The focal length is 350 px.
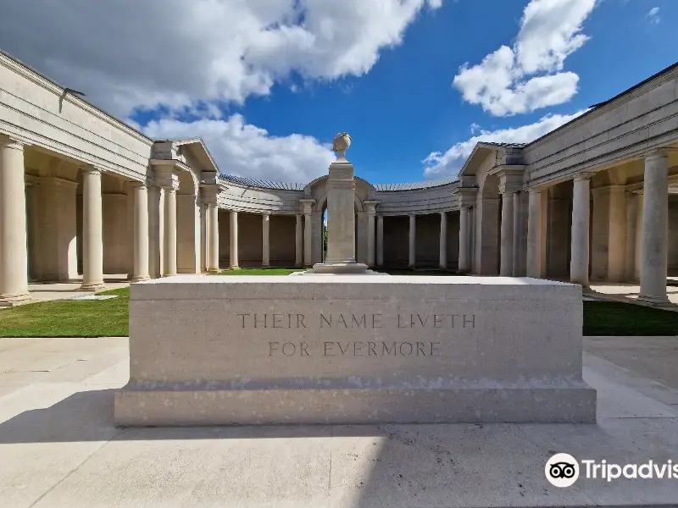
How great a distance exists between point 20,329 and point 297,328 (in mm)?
10377

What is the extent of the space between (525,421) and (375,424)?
179 cm

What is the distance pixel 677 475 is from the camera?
3.16 m

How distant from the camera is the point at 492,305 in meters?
4.14

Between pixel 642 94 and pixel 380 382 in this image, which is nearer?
pixel 380 382

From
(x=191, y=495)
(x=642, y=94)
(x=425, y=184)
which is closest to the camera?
(x=191, y=495)

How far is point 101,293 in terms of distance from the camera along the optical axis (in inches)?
707

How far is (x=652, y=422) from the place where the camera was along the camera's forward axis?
416 centimetres

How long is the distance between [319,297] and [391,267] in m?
40.6

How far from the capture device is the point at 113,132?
20.0 metres

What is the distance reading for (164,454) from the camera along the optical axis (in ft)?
12.0

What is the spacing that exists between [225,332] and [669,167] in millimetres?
27131

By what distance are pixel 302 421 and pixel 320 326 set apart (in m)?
1.13

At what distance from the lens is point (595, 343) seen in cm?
857

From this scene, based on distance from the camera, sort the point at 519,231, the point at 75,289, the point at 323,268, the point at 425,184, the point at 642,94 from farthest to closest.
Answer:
the point at 425,184
the point at 519,231
the point at 75,289
the point at 642,94
the point at 323,268

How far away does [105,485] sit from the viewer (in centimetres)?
320

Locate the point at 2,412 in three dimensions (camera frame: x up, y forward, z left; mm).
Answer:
(-2050, 4727, 4321)

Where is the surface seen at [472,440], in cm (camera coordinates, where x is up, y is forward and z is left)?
(-202, 373, -145)

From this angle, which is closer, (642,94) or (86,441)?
(86,441)

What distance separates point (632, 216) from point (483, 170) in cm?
1090

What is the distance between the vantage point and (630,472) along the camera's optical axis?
322 cm

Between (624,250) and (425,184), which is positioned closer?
(624,250)

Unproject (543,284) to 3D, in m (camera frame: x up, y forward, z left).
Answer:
(-0.37, 4.19, -2.51)
